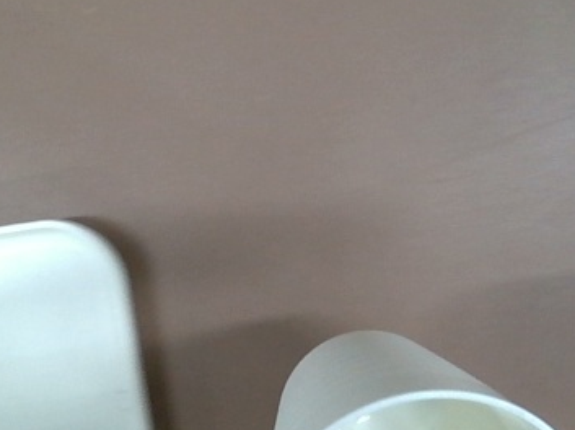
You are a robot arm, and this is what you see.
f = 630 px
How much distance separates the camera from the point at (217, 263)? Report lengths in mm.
293 millimeters

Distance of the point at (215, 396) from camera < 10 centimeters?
No

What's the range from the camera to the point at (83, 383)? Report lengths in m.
0.297 meters

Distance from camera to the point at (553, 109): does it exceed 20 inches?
No

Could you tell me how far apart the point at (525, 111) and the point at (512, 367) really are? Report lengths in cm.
11.4 centimeters

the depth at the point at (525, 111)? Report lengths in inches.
10.9 inches

